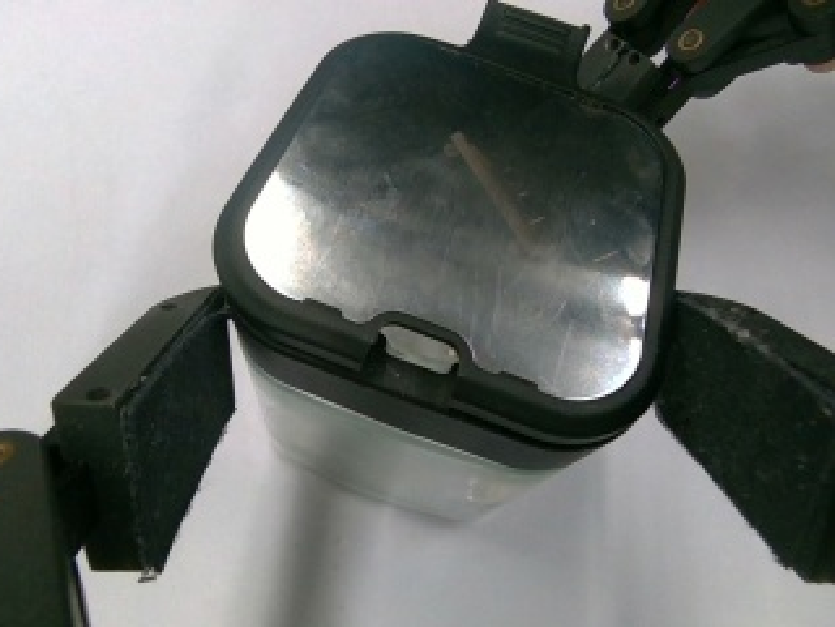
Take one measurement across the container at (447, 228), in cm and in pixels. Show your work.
True size ≈ 6.7 cm
Edge pixels: (238, 190), (654, 372)
Apparent size = sqrt((654 - 238)^2 + (372 - 190)^2) = 454 px
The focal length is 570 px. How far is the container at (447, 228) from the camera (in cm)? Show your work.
Distance from the camera = focal length * true size / apparent size = 570 * 6.7 / 454 = 8.4 cm
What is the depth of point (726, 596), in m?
0.157
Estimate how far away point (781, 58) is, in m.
0.125
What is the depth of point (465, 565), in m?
0.153
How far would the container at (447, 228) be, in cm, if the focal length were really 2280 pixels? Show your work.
Distance from the camera = focal length * true size / apparent size = 2280 * 6.7 / 454 = 33.6 cm
